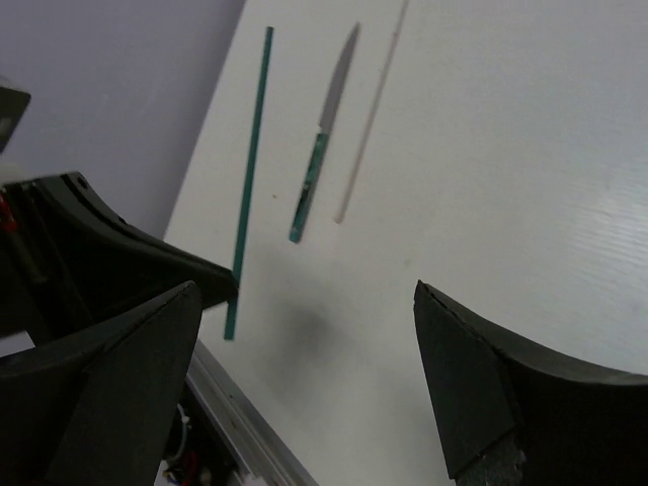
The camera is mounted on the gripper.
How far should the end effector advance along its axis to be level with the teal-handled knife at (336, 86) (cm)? Roughly 31.1 cm ahead of the tips.
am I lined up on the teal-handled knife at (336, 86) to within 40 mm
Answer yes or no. no
